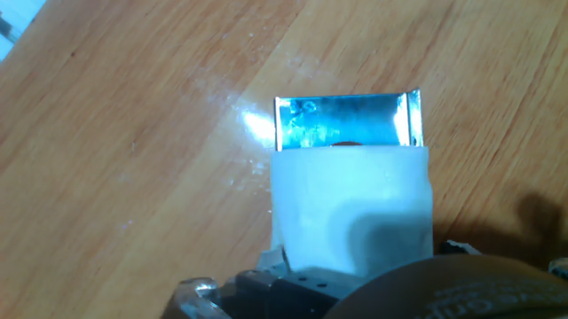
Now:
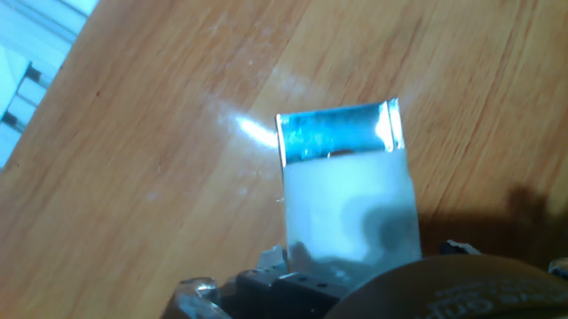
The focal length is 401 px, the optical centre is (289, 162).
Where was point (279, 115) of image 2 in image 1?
[278, 98]
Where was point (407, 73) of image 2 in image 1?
[432, 63]
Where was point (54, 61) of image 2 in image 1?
[27, 13]
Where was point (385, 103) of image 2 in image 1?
[404, 94]
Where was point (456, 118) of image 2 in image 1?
[485, 120]
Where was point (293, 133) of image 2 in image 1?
[293, 118]
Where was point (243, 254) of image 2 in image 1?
[221, 256]
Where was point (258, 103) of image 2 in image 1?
[256, 81]
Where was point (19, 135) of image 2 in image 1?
out of view
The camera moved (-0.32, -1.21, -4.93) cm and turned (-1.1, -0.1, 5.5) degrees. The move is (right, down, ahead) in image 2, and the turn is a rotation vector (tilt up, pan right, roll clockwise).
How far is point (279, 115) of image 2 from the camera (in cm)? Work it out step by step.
Same point in image 1: (278, 98)
Lens distortion: small
Corrected for the turn = (278, 98) rotated by (1.1, 0.1, -5.5) degrees = (272, 91)
Disparity in y = 91 - 115 = -24 px
Pixels from centre = 91 - 162 = -71 px
Depth = (focal length * move down - pixels from centre * move ahead) / disparity = (401 * (-1.21) - (-71) * (-4.93)) / (-24) = (-485.21 - 350.03) / (-24) = -835.24 / (-24) = 34.8 cm
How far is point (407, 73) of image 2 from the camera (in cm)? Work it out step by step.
Same point in image 1: (432, 63)
Lens distortion: small
Corrected for the turn = (432, 63) rotated by (1.1, 0.1, -5.5) degrees = (423, 41)
Disparity in y = 41 - 73 = -32 px
Pixels from centre = 41 - 162 = -121 px
Depth = (focal length * move down - pixels from centre * move ahead) / disparity = (401 * (-1.21) - (-121) * (-4.93)) / (-32) = (-485.21 - 596.53) / (-32) = -1081.74 / (-32) = 33.8 cm
